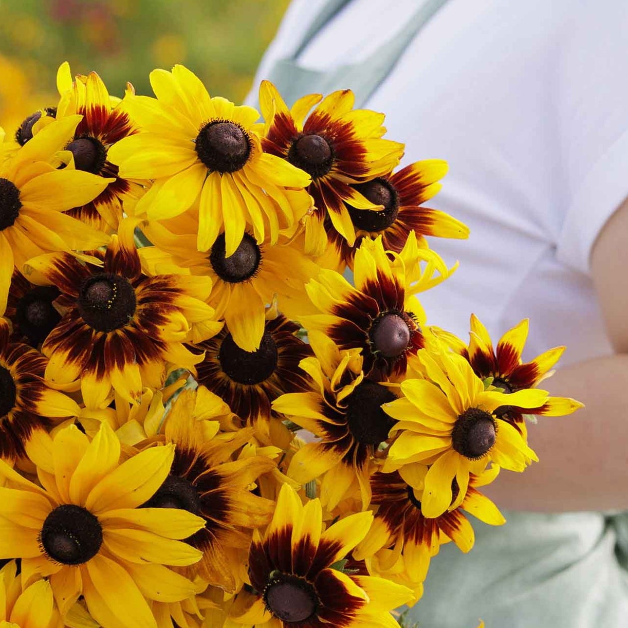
The object referred to as the dark brown flower center located at (369, 413) is roughly 25 millimeters long.
The actual distance between the dark brown flower center located at (369, 413) and the bouquet of flowers located at (190, 395) is close to 71 millimeters.
